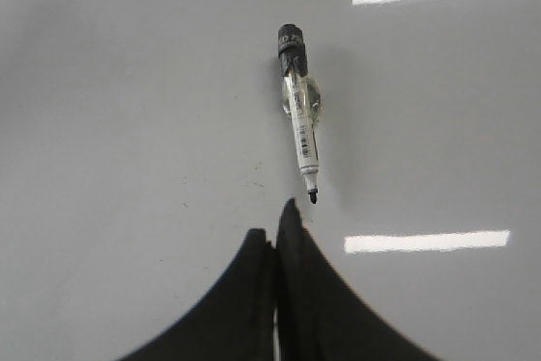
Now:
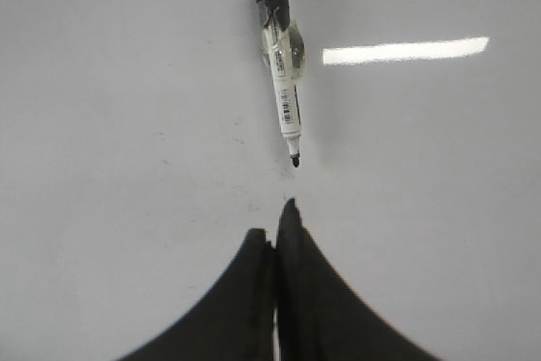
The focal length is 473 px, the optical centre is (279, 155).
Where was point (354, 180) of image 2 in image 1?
[374, 223]
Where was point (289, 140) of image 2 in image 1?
[306, 174]
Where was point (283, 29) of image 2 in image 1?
[302, 75]
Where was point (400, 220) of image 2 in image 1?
[426, 267]
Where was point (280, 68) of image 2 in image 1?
[299, 107]
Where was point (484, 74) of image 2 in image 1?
[492, 121]
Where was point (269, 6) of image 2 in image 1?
[289, 55]
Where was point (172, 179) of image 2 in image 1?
[190, 222]
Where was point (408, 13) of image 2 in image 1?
[413, 71]
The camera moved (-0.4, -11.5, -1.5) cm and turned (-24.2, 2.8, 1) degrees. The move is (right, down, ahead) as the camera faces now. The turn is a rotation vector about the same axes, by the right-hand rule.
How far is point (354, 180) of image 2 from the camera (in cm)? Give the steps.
Same point in image 1: (374, 223)
Lens distortion: small
Corrected for the turn = (374, 223) rotated by (24.2, -2.8, -1) degrees = (352, 18)
Parallax in y = 18 - 180 = -162 px
Pixels from centre = 18 - 155 = -137 px
Depth = (focal length * move down - pixels from centre * move ahead) / parallax = (473 * (-11.5) - (-137) * (-1.5)) / (-162) = (-5439.5 - 205.5) / (-162) = -5645 / (-162) = 34.8 cm
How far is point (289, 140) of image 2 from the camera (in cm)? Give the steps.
Same point in image 1: (306, 174)
Lens distortion: small
Corrected for the turn = (306, 174) rotated by (24.2, -2.8, -1) degrees = (282, -35)
Parallax in y = -35 - 140 = -175 px
Pixels from centre = -35 - 155 = -190 px
Depth = (focal length * move down - pixels from centre * move ahead) / parallax = (473 * (-11.5) - (-190) * (-1.5)) / (-175) = (-5439.5 - 285) / (-175) = -5724.5 / (-175) = 32.7 cm
